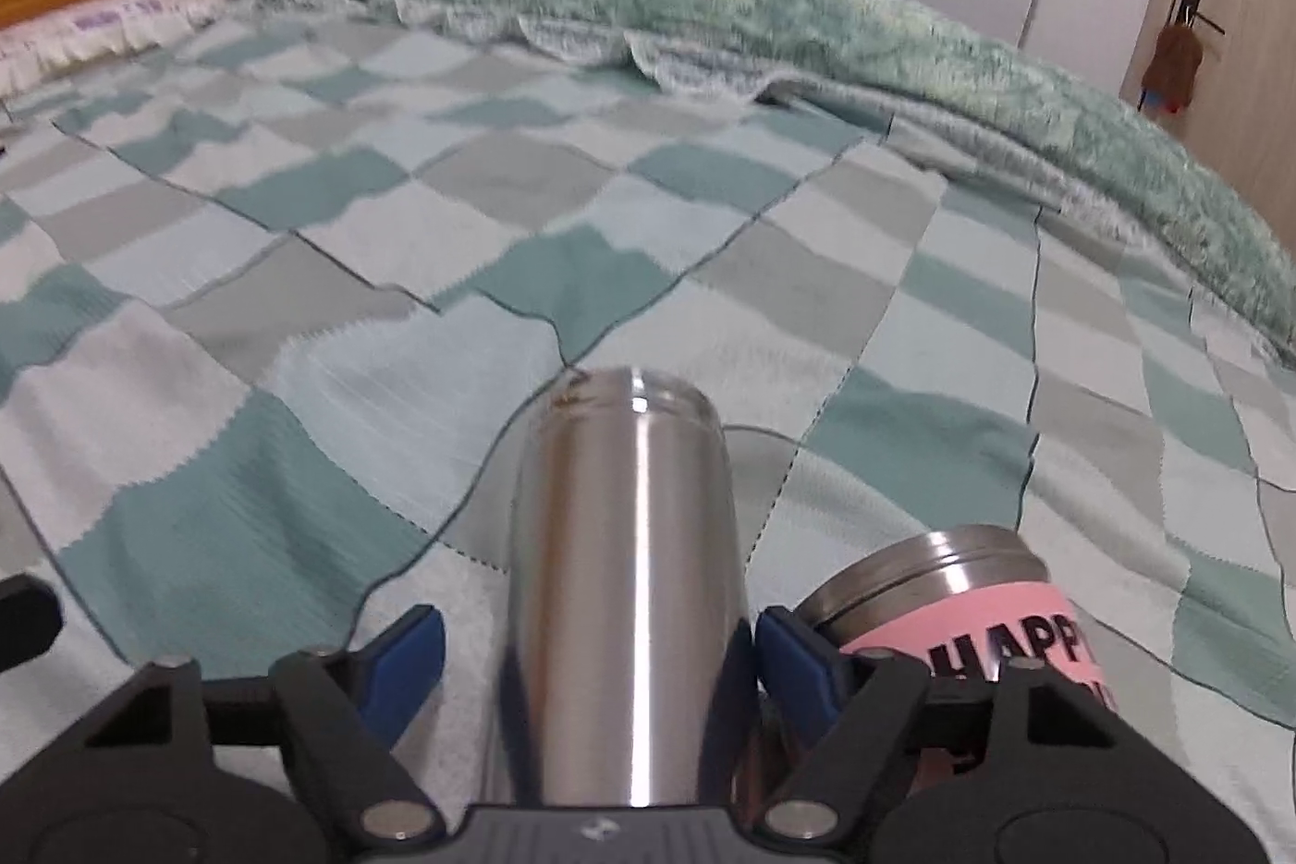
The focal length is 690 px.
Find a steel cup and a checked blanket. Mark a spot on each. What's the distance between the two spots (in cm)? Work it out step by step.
Steel cup: pixel (625, 584), depth ≈ 12.7 cm
Checked blanket: pixel (343, 307), depth ≈ 29.6 cm
Offset across the image ≈ 15.5 cm
Depth offset = 29.6 - 12.7 = 16.9 cm
Distance = √(offset across the image² + depth offset²) = √(15.5² + 16.9²) = 22.9 cm
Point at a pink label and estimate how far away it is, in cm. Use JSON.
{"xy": [962, 612], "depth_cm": 12.7}
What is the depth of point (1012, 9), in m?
1.286
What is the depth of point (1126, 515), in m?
0.269
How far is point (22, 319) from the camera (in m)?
0.243
